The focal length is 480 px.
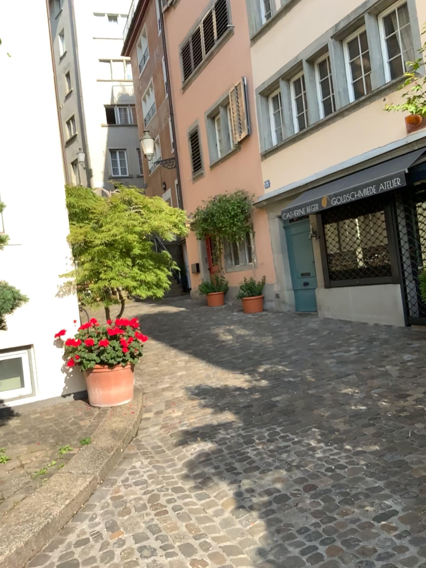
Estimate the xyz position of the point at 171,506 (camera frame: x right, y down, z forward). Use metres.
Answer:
(-0.25, 1.32, 2.82)

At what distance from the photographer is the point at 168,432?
401cm

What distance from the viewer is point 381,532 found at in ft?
7.69

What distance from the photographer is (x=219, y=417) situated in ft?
14.0

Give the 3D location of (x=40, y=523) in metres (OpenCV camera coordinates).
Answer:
(-0.94, 1.31, 2.58)

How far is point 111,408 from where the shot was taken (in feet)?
15.7

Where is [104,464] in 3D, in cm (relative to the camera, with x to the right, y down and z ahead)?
(-79, 131, 344)

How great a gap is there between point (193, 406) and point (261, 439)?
1.14 meters

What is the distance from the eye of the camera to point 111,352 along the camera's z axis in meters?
4.69

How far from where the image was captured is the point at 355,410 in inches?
159

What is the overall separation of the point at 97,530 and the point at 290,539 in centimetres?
106

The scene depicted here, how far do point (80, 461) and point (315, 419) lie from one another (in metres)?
1.88

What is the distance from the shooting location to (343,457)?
3209mm

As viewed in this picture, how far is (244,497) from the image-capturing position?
2.84 metres

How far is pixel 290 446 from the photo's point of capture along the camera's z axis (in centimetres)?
349
